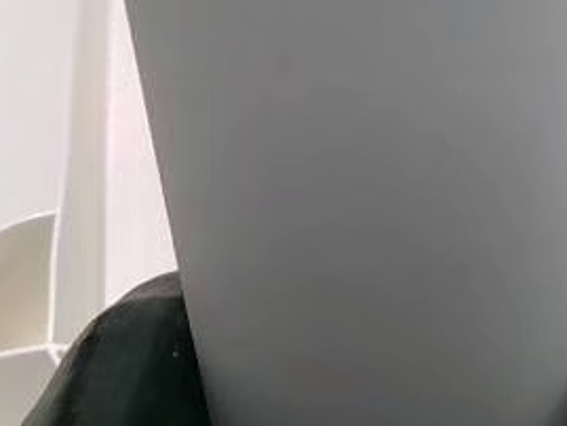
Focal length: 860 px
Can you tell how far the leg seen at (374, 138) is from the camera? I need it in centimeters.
5.6 cm.

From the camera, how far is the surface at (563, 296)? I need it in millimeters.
61 mm.

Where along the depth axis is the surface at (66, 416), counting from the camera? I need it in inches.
2.6 in.

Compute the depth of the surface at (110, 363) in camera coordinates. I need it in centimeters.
7.0 cm.

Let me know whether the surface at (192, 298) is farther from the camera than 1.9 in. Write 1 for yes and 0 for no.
1

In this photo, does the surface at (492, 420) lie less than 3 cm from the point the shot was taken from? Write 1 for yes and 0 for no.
0

